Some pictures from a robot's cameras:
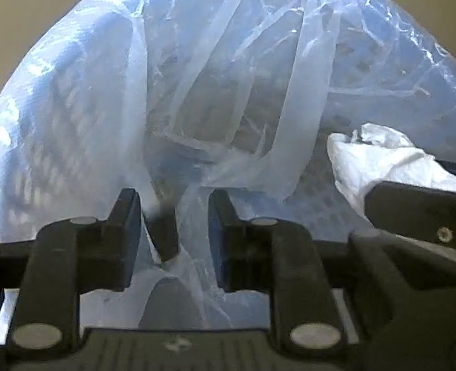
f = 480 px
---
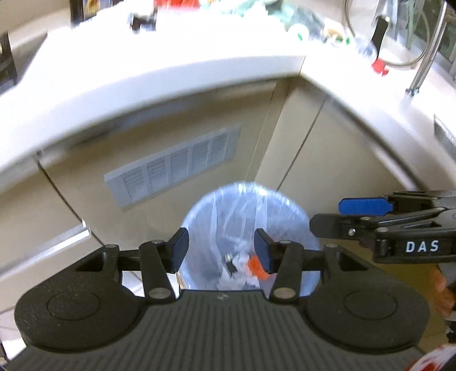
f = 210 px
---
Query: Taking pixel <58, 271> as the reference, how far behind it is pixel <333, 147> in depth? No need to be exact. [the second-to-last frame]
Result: 11 cm behind.
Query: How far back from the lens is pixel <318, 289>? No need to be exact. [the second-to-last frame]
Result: Somewhere near 8 cm.
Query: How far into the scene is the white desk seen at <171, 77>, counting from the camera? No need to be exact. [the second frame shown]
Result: 18 cm from the camera.
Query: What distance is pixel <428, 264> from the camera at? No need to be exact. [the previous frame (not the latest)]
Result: Estimated at 9 cm.
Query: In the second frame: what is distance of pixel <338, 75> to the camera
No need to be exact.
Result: Its depth is about 24 cm.
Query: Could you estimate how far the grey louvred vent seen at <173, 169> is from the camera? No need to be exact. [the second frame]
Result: Maybe 32 cm.
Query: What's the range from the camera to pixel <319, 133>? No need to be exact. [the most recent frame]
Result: About 34 cm from the camera.
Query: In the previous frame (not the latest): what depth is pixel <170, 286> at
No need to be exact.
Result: Depth: 36 cm.
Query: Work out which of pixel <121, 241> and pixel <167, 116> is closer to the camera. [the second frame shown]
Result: The closer one is pixel <167, 116>.
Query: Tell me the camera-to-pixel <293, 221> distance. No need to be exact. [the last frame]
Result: 39 cm from the camera.
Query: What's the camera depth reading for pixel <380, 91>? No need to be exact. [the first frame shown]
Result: About 25 cm.
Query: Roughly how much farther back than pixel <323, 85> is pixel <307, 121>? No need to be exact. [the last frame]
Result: By about 8 cm.
